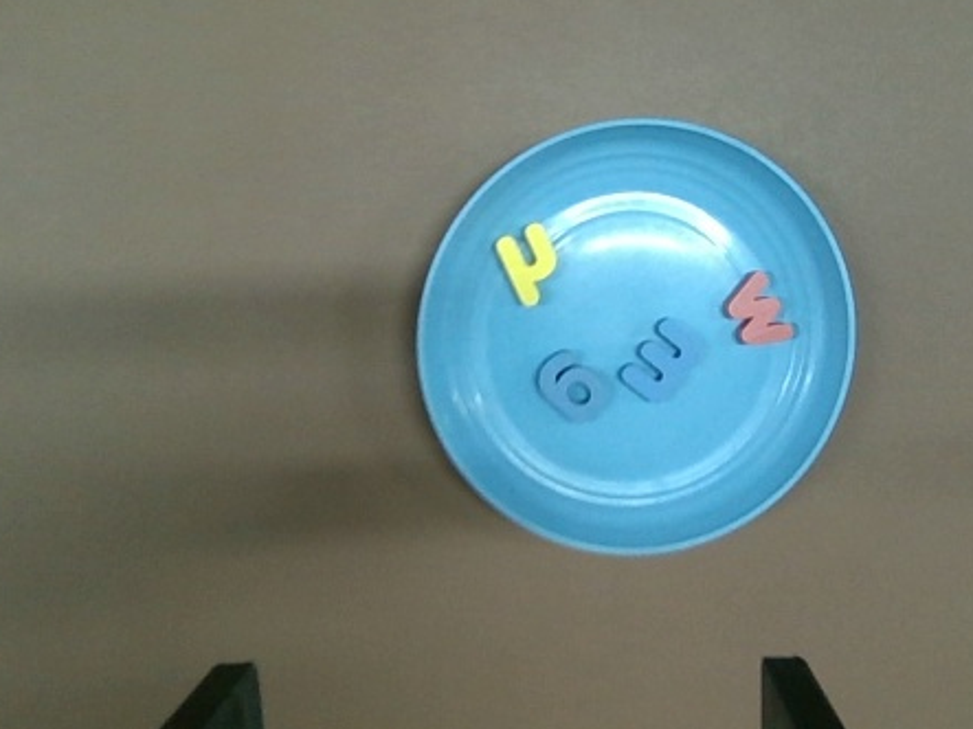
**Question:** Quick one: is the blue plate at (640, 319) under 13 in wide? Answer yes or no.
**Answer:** Yes.

